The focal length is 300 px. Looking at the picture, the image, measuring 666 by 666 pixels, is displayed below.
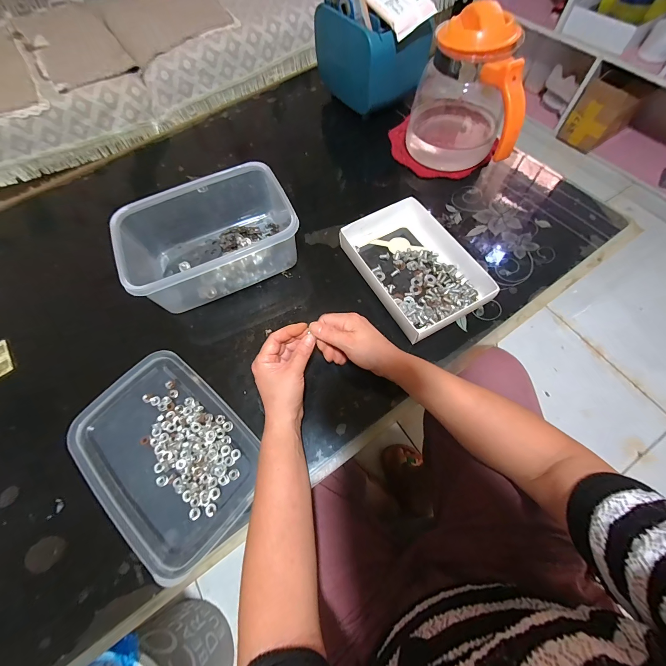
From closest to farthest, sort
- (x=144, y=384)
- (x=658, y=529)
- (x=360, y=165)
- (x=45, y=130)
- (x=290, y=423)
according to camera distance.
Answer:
(x=658, y=529), (x=290, y=423), (x=144, y=384), (x=360, y=165), (x=45, y=130)

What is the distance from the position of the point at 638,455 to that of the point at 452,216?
791 mm

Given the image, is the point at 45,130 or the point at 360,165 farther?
the point at 45,130

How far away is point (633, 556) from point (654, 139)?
1.776 meters

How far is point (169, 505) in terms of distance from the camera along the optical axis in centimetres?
34.4

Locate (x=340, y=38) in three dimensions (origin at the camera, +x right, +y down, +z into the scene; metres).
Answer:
(0.013, -0.525, 0.526)

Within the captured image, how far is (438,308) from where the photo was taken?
0.422m

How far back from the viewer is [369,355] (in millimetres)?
339

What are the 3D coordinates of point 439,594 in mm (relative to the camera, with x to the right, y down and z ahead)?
(120, 295, 333)

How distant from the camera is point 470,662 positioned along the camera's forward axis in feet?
0.752

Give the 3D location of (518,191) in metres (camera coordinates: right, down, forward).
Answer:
(0.321, -0.244, 0.510)

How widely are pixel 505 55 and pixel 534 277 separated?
0.306m

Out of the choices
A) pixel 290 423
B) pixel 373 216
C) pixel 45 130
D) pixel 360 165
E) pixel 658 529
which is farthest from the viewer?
pixel 45 130

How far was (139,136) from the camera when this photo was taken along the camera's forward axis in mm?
943

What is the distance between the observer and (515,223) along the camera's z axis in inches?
19.34

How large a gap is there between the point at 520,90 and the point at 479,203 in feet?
0.504

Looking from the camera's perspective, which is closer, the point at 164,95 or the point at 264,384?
the point at 264,384

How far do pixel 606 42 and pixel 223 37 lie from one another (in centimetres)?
121.4

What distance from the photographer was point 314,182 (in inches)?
28.25

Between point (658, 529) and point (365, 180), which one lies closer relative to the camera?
point (658, 529)

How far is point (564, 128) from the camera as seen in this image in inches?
46.00

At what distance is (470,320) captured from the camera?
16.97 inches

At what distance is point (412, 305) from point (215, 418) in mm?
311
